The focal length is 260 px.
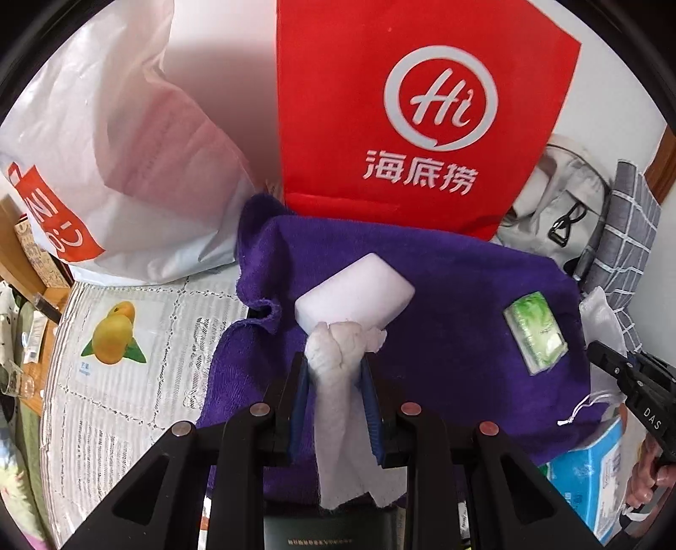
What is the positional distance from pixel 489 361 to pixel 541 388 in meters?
0.07

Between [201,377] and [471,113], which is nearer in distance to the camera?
[471,113]

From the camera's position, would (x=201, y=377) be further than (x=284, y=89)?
Yes

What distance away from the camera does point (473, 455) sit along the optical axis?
0.06 meters

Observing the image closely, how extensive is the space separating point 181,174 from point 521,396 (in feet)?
1.07

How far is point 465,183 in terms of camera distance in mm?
189

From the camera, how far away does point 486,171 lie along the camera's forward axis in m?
0.18

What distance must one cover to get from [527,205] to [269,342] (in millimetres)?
300

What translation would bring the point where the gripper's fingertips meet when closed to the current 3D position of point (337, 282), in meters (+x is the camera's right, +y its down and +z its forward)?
(0.003, -0.043, 0.057)

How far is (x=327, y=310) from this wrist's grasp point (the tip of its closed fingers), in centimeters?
5.0

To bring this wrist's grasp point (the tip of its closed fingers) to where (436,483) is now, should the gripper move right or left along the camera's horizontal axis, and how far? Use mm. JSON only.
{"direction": "right", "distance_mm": 24}

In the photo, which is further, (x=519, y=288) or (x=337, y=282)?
(x=519, y=288)

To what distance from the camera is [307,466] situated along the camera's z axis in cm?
13.0

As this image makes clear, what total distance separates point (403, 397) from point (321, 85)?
0.18m

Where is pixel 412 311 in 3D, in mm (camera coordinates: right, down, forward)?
(68, 15, 218)

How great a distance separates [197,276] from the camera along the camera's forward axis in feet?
0.72

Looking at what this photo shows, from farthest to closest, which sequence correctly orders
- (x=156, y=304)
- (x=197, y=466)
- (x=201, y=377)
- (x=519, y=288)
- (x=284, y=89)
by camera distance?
(x=519, y=288), (x=156, y=304), (x=201, y=377), (x=284, y=89), (x=197, y=466)

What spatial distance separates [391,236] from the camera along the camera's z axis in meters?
0.22

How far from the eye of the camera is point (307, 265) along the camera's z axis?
22.4cm

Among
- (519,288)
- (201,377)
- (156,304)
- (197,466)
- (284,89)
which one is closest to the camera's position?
(197,466)

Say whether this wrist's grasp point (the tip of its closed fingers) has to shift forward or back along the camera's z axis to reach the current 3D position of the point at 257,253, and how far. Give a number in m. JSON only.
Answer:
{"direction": "forward", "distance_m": 0.067}

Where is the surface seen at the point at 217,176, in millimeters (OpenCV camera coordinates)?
(-88, -89, 168)

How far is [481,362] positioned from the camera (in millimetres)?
198

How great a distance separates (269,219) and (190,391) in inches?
6.14

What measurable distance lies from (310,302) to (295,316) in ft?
0.07

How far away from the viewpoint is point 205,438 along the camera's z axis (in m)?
0.07

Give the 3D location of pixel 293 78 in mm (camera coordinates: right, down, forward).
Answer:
(-27, -140, 125)
